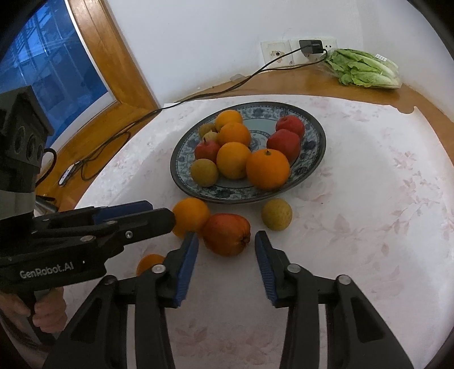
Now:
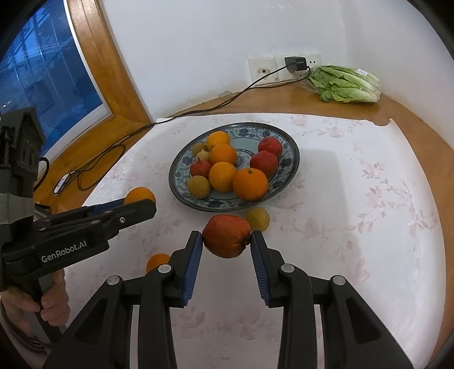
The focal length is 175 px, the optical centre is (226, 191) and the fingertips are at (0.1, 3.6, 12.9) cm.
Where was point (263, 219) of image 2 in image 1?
[284, 213]
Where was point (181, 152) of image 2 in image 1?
[186, 135]
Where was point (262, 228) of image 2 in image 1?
[282, 226]
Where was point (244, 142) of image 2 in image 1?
[258, 123]
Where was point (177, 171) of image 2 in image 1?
[180, 155]
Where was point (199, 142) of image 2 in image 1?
[207, 123]
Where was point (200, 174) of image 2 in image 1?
[206, 157]
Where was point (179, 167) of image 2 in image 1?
[183, 151]
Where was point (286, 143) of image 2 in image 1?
[308, 123]
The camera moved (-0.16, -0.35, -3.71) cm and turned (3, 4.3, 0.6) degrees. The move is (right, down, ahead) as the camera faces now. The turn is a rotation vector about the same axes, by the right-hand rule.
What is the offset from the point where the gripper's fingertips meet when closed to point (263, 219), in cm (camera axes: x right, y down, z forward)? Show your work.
Match in image 1: (284, 213)
Lens distortion: small
Corrected for the turn = (284, 213) rotated by (-3, -4.3, -0.6) degrees = (270, 221)
Shift in x = 270 - 263 = 7 px, too small to triangulate
Depth by eye ≈ 15.7 cm
Right of the camera = (x - centre x) * depth / focal length = (263 - 226) * 15.7 / 175 = 3.3 cm
Down from the camera = (y - centre y) * depth / focal length = (219 - 191) * 15.7 / 175 = 2.5 cm
Offset = (right, down, depth) - fingertips = (3.3, 2.5, 15.7) - (0.1, 3.6, 12.9) = (3.2, -1.1, 2.8) cm
Is that point where the fingertips would close? no
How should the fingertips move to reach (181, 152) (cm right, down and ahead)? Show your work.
Match in image 1: (186, 135)
Lens distortion: small
Corrected for the turn = (186, 135) rotated by (-3, -4.3, -0.6) degrees = (172, 144)
Shift in x = 172 - 181 = -9 px, too small to triangulate
Depth by eye ≈ 26.3 cm
Right of the camera ≈ -7.1 cm
Down from the camera ≈ -6.0 cm
Offset = (right, down, depth) - fingertips = (-7.1, -6.0, 26.3) - (0.1, 3.6, 12.9) = (-7.2, -9.6, 13.4) cm
Is that point where the fingertips would close? no
